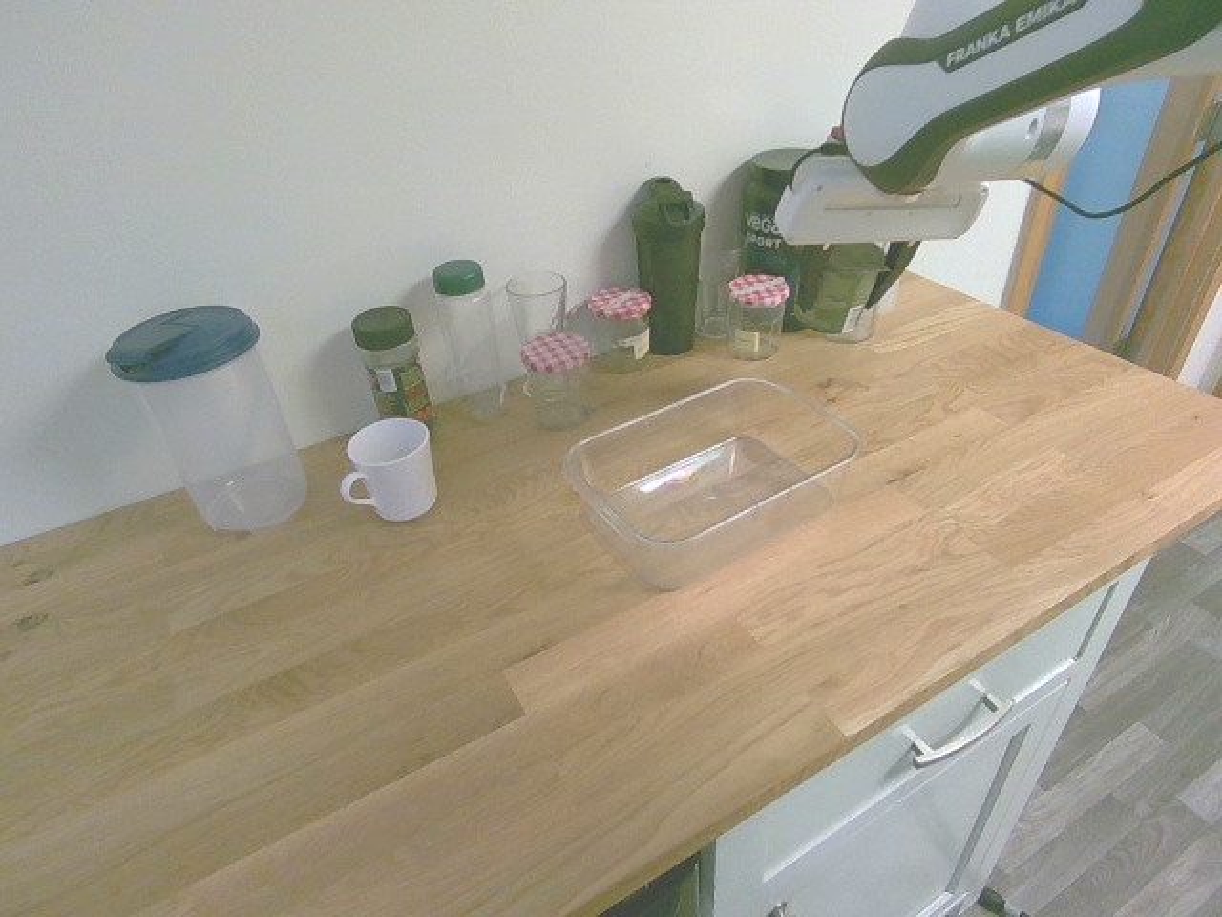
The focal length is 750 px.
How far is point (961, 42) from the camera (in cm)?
44.3
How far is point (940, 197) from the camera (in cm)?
69.8
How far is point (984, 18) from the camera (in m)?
0.431
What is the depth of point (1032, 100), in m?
0.418
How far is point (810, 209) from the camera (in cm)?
67.8
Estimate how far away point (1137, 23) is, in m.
0.361
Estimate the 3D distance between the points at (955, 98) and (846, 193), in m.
0.218
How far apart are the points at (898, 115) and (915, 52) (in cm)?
3.7
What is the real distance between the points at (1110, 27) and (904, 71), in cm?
12.9
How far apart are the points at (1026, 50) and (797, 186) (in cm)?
26.6
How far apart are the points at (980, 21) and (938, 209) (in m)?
0.290
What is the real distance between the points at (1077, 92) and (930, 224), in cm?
31.7
